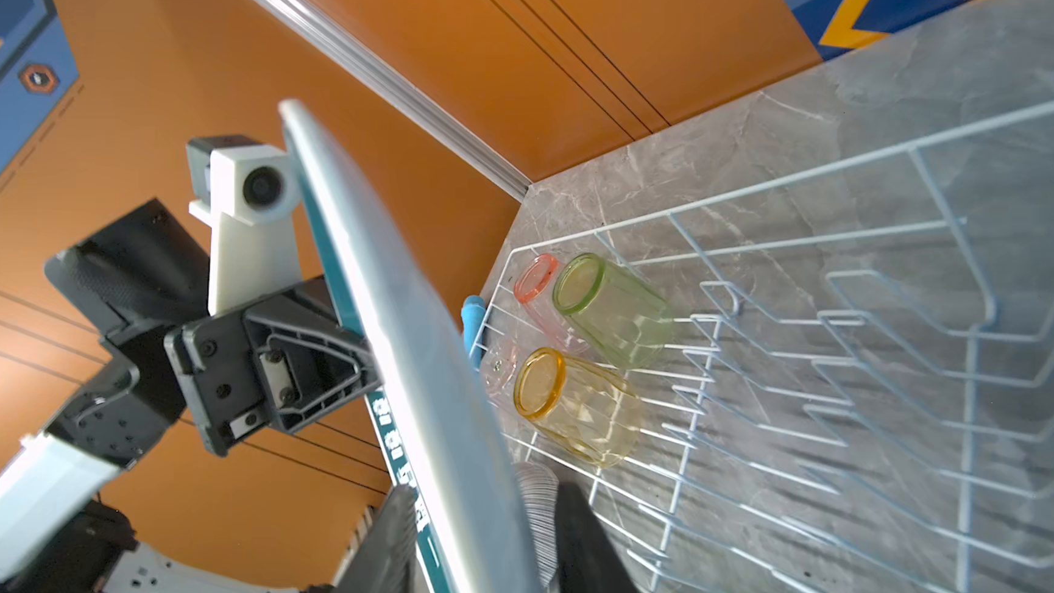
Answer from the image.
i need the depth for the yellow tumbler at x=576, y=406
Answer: About 34.5 centimeters
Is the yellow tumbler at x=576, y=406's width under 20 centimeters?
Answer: Yes
